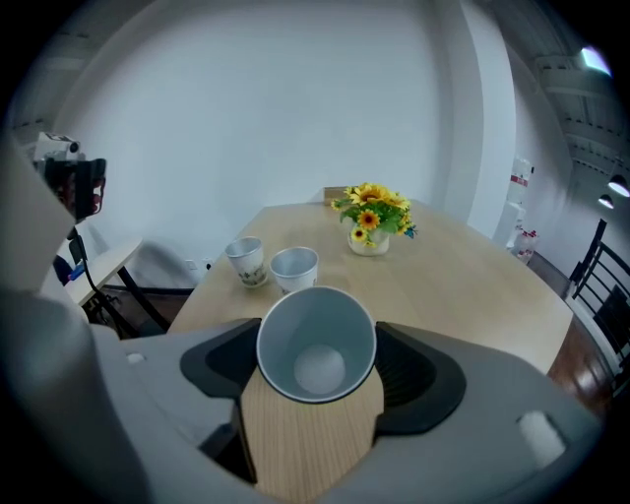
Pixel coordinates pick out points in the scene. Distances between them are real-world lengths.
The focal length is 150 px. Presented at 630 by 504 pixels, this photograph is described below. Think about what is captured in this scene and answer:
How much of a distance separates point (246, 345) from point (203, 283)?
333 mm

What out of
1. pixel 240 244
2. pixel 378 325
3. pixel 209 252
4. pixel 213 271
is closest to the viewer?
pixel 378 325

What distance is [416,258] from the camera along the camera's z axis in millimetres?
348

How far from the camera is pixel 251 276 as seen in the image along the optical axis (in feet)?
0.891

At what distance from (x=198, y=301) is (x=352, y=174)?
91.0 cm

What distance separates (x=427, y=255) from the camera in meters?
0.355

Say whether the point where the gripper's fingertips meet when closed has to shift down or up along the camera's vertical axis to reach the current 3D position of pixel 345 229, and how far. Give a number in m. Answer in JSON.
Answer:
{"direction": "up", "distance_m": 0.123}

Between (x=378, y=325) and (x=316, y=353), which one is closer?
(x=378, y=325)

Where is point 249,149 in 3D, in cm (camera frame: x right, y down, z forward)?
(-36.9, -56.2, 69.4)

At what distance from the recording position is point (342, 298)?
0.096 metres

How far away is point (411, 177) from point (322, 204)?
0.628m

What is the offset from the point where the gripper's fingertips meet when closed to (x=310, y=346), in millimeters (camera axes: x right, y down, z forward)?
(3, 25, 2)

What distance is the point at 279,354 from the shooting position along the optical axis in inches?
3.57

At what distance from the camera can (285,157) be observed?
2.418 ft

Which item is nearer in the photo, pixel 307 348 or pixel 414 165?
pixel 307 348

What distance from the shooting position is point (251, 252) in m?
0.250

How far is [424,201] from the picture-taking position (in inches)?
35.59

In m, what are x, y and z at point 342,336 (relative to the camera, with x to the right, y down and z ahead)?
(0.020, 0.065, 0.102)

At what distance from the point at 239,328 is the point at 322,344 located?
70mm

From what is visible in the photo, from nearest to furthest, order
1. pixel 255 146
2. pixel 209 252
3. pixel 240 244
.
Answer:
pixel 240 244 → pixel 255 146 → pixel 209 252

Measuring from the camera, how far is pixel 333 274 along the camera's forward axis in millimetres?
318

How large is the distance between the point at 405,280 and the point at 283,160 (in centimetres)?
81.5

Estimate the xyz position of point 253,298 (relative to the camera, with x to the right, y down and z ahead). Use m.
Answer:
(-0.121, 0.095, 0.268)

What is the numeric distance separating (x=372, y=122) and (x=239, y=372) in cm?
103.5

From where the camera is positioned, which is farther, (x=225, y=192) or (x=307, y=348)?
(x=225, y=192)

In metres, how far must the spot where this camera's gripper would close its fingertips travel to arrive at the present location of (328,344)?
0.029

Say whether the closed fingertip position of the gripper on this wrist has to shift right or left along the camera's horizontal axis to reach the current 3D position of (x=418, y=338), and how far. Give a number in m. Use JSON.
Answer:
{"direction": "right", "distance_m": 0.056}
